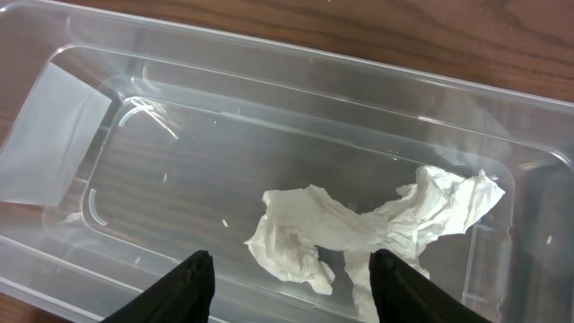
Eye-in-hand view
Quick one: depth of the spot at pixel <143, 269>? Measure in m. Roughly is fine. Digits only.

0.21

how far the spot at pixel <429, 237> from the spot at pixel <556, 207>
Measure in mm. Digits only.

98

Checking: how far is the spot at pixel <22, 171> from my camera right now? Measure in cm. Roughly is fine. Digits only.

18

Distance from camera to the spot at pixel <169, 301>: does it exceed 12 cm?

No

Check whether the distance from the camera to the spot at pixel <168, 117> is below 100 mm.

No

